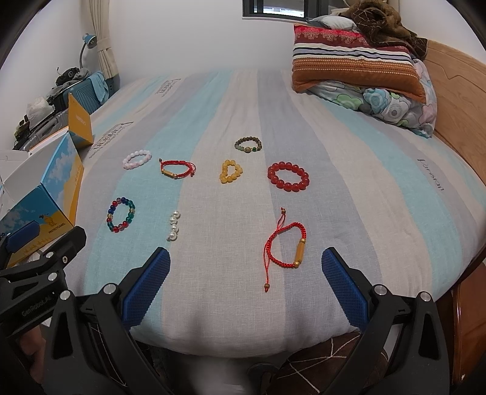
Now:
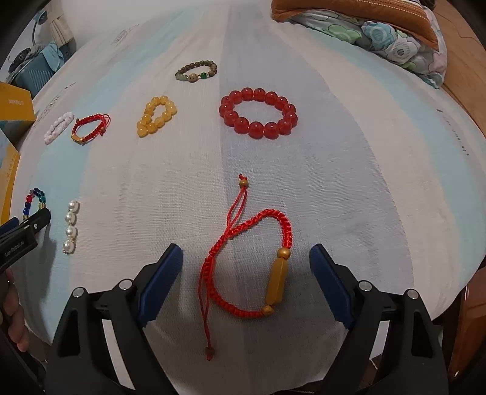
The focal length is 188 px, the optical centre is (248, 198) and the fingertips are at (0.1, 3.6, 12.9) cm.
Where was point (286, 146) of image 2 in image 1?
[303, 195]
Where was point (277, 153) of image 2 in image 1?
[298, 198]
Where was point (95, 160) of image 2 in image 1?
[190, 190]
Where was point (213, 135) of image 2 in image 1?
[266, 187]
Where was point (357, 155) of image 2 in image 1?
[342, 199]
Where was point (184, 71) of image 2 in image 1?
[239, 142]
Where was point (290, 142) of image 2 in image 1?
[305, 193]
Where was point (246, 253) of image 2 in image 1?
[285, 240]
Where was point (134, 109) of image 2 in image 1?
[212, 164]
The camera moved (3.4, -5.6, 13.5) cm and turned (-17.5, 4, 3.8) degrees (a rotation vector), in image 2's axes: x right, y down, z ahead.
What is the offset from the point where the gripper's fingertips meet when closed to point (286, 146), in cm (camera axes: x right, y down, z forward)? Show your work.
Same point in image 1: (303, 195)
Lens distortion: too large to triangulate
Depth ~ 15.1 cm
Right of the camera ~ 3.2 cm
Down from the camera ~ -4.3 cm
Offset = (right, down, depth) - fingertips = (3.2, -4.3, 15.1) - (0.1, 3.6, 12.9) = (3.1, -7.9, 2.2) cm
Between the fingers? no
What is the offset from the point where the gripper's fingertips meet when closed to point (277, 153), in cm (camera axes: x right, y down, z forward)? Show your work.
Same point in image 1: (298, 198)
Lens distortion: too large to triangulate
Depth ~ 14.8 cm
Right of the camera ~ 2.4 cm
Down from the camera ~ -3.7 cm
Offset = (right, down, depth) - fingertips = (2.4, -3.7, 14.8) - (0.1, 3.6, 12.9) = (2.3, -7.3, 1.9) cm
Between the fingers? no
